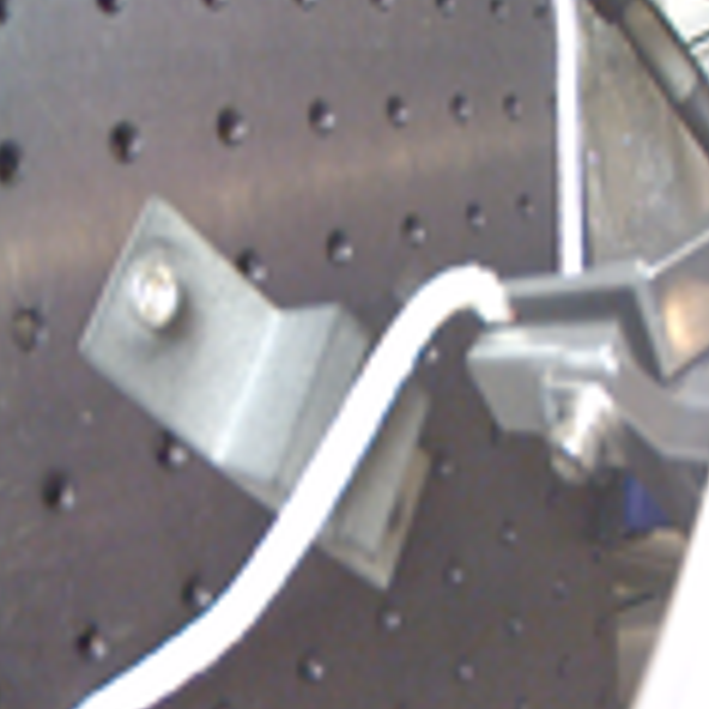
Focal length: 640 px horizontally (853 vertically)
Input: The bracket at 239,348 and the spot at pixel 63,445: distance? Roughly is fine.
Output: The distance of the bracket at 239,348 from the spot at pixel 63,445 is about 4 cm.
Input: What depth would a depth sensor at the camera report for the bracket at 239,348? Roughly is fine.
Output: Relative to the camera, the bracket at 239,348 sits at a depth of 13 cm.
Input: How far is the spot at pixel 63,445 from me, looking through this camera? Roughly is fine.
Output: From the lens, the spot at pixel 63,445 is about 11 cm away.
Input: i need the depth for the spot at pixel 51,336
Roughly is fine.
Output: The distance between the lens and the spot at pixel 51,336 is 11 cm.
